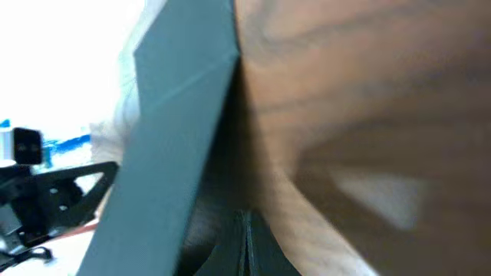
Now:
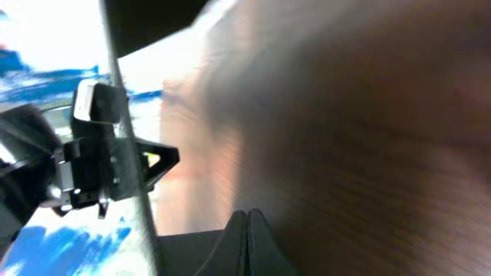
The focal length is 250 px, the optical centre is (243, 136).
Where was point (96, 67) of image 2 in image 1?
[7, 121]
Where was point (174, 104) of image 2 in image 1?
[101, 144]
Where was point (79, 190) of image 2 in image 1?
moved
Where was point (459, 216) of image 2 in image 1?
[274, 162]
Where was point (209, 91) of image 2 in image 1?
[124, 121]
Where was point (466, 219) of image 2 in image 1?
[278, 163]
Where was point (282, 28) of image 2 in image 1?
[161, 49]
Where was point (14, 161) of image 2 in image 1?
out of view
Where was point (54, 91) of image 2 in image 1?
out of view
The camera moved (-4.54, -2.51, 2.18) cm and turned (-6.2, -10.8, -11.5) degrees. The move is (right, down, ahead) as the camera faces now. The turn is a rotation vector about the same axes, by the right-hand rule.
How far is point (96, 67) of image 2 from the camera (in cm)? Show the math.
Match in image 1: (7, 121)
Lens distortion: small
Without the rotation = (7, 121) rotated by (6.2, 10.8, 11.5) degrees = (89, 60)
Parallax in x = 89 − 96 = -7 px, too small to triangulate
Estimated depth ≈ 83.7 cm
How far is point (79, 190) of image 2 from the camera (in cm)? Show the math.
Match in image 1: it moved, so can't triangulate
Estimated depth ≈ 23.8 cm
